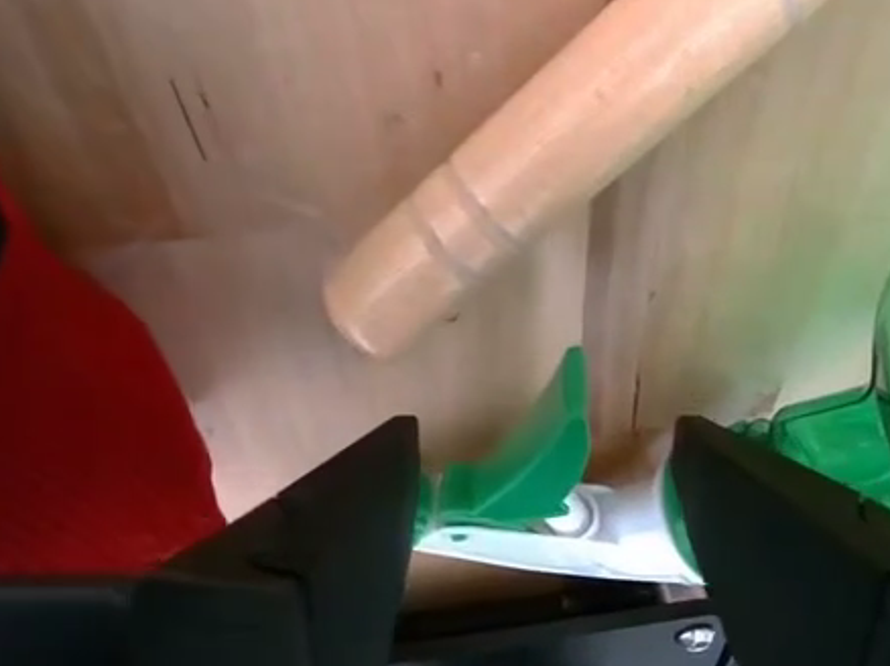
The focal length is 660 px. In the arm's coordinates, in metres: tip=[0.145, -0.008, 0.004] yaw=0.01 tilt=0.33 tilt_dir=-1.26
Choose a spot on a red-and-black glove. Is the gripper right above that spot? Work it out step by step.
Red-and-black glove: pixel (19, 433)
Going straight down, the gripper lands at: (545, 424)
Gap right in the image ≈ -0.065 m
Gap up in the image ≈ 0.030 m
Image right, in the arm's axes = (cos(yaw), sin(yaw)) = (cos(0.01), sin(0.01)) = (1.000, 0.010)
Image up, in the arm's axes = (-sin(yaw), cos(yaw)) = (-0.010, 1.000)
Move = gap right × image right + gap up × image up = -0.065 × (1.000, 0.010) + 0.030 × (-0.010, 1.000) = (-0.065, 0.029) m
Target = tip + move = (0.145, -0.008) + (-0.065, 0.029) = (0.080, 0.021) m
Length of the move = √((-0.065)² + 0.029²) = 0.071 m
Lined up (within 0.02 m)? 0.071 ≥ 0.02, so no
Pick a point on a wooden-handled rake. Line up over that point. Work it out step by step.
Wooden-handled rake: pixel (569, 130)
Going straight down, the gripper lands at: (545, 424)
Gap right in the image ≈ 0.001 m
Gap up in the image ≈ 0.053 m
Image right, in the arm's axes = (cos(yaw), sin(yaw)) = (cos(0.01), sin(0.01)) = (1.000, 0.010)
Image up, in the arm's axes = (-sin(yaw), cos(yaw)) = (-0.010, 1.000)
Move = gap right × image right + gap up × image up = 0.001 × (1.000, 0.010) + 0.053 × (-0.010, 1.000) = (0.000, 0.053) m
Target = tip + move = (0.145, -0.008) + (0.000, 0.053) = (0.145, 0.045) m
Length of the move = √(0.000² + 0.053²) = 0.053 m
Lined up already (within 0.02 m)? 0.053 ≥ 0.02, so no
